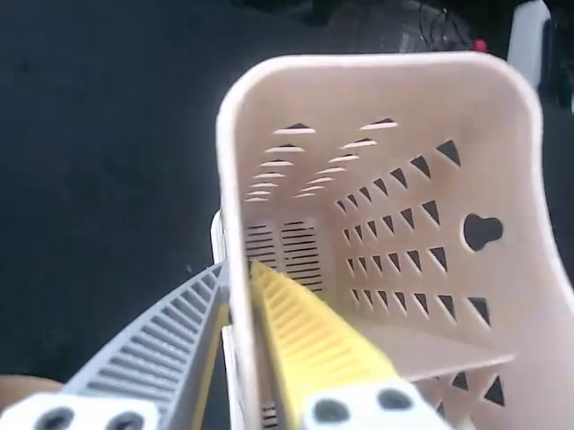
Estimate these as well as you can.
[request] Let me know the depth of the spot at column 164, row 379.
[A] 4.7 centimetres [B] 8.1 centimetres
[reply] [B]
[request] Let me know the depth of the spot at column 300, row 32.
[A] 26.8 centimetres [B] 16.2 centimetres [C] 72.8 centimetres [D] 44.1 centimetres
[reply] [A]
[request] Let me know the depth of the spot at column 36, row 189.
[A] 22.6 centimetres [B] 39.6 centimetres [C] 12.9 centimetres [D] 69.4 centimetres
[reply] [A]
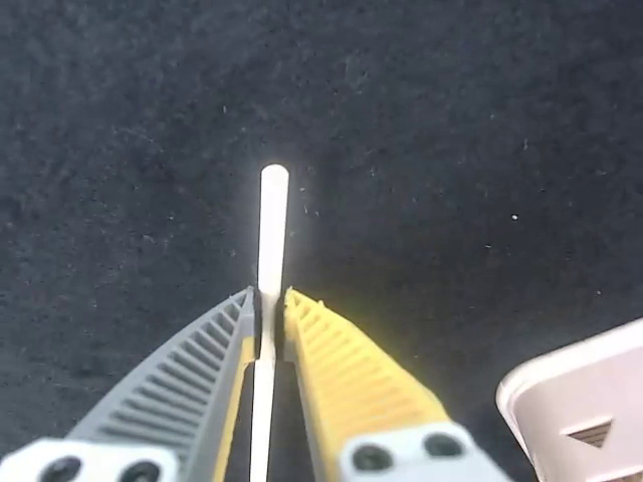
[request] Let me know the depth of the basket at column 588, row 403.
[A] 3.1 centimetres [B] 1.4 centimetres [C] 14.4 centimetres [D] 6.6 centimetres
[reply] [C]
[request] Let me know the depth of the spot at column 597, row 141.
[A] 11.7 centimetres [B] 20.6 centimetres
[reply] [A]
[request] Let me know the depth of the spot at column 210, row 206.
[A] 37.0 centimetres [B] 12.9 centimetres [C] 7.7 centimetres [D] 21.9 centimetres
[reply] [B]
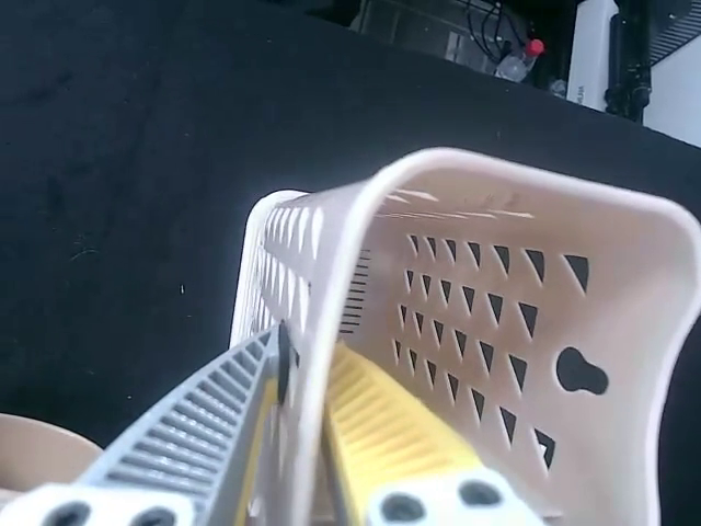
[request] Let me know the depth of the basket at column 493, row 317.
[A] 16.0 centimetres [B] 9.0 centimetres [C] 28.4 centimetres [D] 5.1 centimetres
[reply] [A]
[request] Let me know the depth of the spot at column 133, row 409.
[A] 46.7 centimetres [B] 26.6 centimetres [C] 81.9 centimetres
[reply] [B]
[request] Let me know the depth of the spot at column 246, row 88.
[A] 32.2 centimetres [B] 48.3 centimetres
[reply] [A]
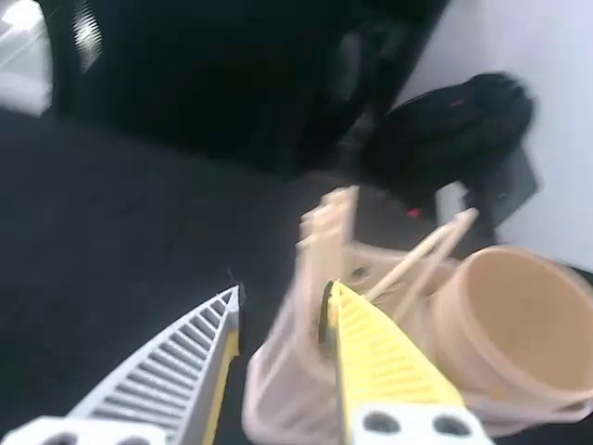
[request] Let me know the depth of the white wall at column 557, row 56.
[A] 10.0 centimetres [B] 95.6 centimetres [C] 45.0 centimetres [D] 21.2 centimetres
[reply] [B]
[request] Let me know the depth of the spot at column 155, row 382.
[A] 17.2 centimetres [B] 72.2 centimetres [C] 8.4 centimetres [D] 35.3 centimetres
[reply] [C]
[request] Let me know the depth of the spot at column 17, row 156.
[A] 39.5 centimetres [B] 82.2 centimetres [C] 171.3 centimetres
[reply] [A]
